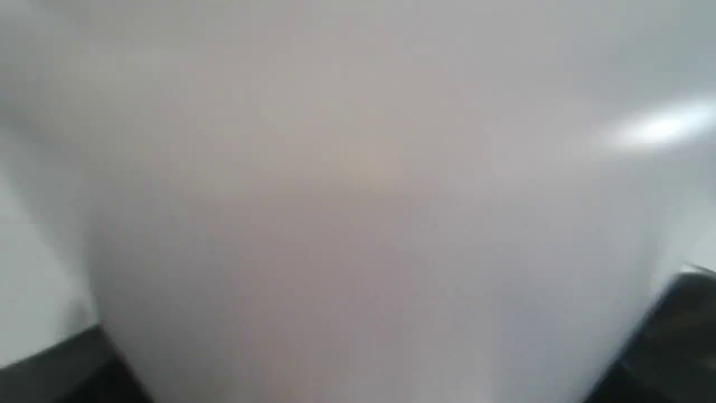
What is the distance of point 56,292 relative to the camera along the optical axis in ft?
0.96

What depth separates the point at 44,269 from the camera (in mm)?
297
